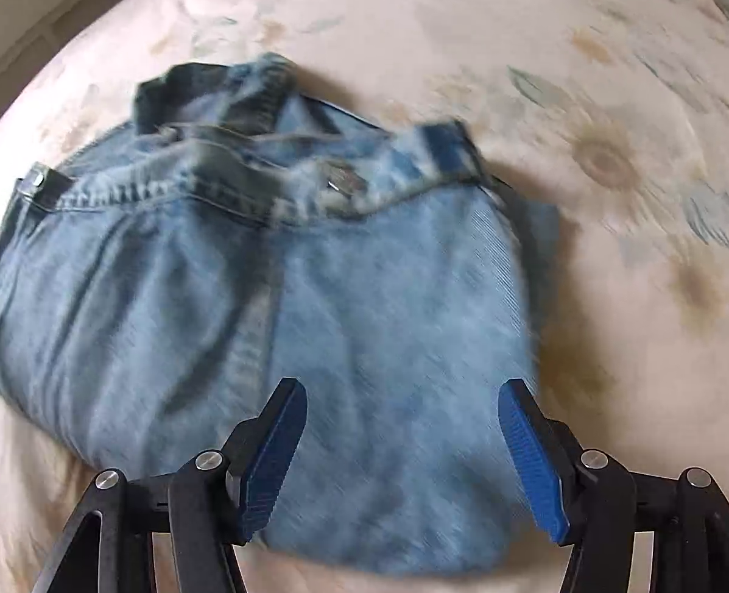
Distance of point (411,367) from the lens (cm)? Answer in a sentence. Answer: From the lens, point (411,367) is about 18 cm away.
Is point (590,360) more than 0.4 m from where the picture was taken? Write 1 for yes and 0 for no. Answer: 0
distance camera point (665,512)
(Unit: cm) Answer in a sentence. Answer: The camera is separated from point (665,512) by 5 cm.
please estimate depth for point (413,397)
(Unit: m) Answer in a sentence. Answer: The range from the camera to point (413,397) is 0.17 m.
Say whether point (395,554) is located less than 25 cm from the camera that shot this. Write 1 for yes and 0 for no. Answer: 1
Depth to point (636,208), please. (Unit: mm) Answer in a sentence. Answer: The distance between the lens and point (636,208) is 206 mm.
